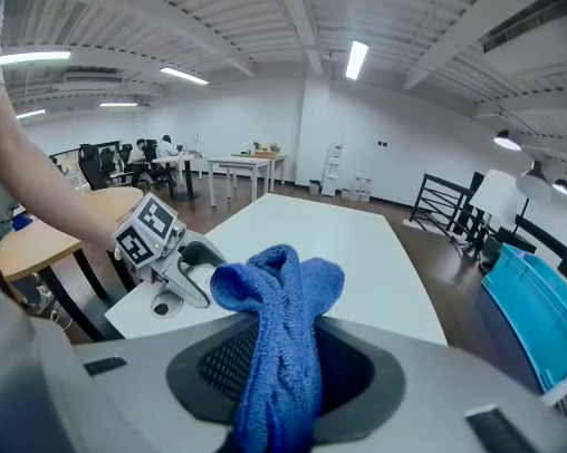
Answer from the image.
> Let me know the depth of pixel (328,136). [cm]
The depth is 358.6 centimetres.
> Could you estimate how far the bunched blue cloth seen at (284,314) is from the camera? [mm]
Estimated at 91 millimetres.
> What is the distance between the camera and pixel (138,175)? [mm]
It's about 3378 millimetres away.
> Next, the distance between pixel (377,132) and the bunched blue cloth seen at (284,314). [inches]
They're about 174.6 inches apart.
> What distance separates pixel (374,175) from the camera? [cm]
Depth: 365.9 centimetres.
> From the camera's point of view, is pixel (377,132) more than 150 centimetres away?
Yes.
